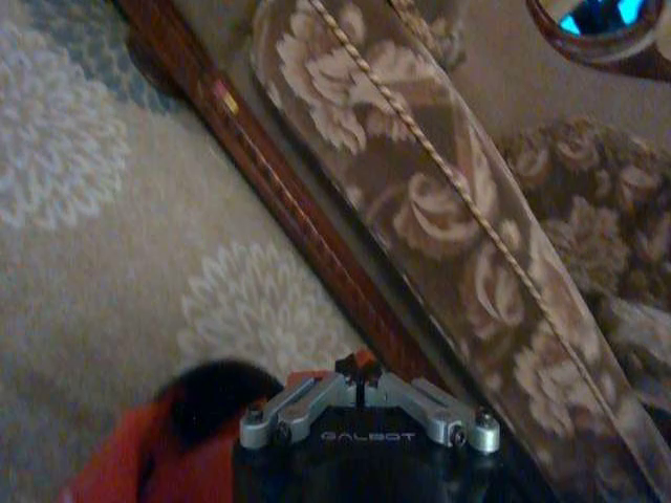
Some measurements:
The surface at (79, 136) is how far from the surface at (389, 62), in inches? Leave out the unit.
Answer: 21.8
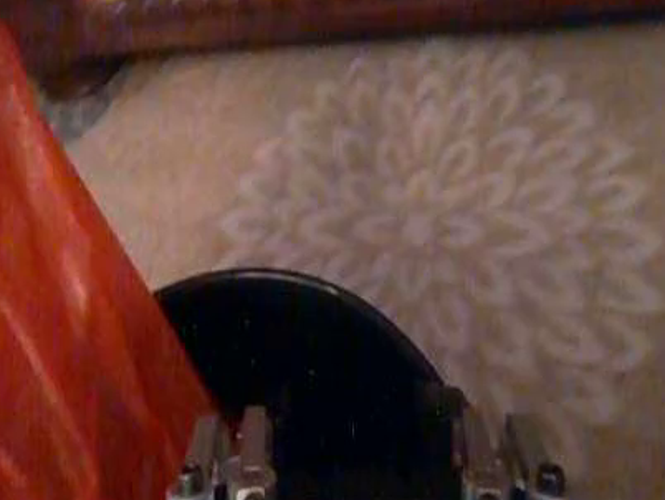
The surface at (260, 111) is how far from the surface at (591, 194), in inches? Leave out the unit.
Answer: 15.6
